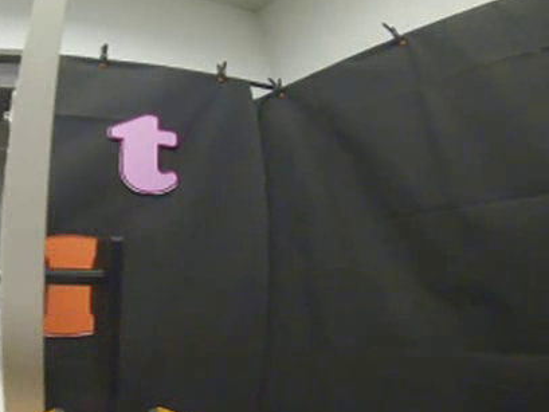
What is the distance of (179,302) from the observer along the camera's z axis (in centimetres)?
105.1

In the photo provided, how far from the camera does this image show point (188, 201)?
45.18 inches

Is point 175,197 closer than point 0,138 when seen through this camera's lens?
No

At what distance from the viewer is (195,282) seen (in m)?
1.092

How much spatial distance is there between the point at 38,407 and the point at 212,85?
1.308 meters

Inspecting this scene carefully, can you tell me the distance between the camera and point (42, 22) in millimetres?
160

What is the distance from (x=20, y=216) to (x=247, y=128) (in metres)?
1.223

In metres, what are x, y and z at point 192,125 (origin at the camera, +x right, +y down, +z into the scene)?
(-0.230, -0.271, 1.230)

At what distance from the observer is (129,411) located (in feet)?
2.962

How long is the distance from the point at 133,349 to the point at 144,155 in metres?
0.590

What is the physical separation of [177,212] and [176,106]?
14.69 inches

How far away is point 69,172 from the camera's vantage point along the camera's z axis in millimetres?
981

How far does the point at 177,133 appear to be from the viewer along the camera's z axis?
3.920 ft

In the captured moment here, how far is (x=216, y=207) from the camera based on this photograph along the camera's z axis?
1.188 m

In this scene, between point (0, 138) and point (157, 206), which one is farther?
point (157, 206)

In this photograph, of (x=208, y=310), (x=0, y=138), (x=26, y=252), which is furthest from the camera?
(x=208, y=310)

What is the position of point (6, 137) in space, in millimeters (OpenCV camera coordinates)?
(-547, -181, 754)

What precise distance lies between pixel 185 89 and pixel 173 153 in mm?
260

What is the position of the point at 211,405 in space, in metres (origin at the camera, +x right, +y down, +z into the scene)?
(-0.133, 0.608, 1.033)

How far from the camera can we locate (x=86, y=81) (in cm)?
109.5

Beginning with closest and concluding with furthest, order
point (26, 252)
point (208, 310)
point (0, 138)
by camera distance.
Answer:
point (26, 252) → point (0, 138) → point (208, 310)

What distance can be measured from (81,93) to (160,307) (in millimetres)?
710
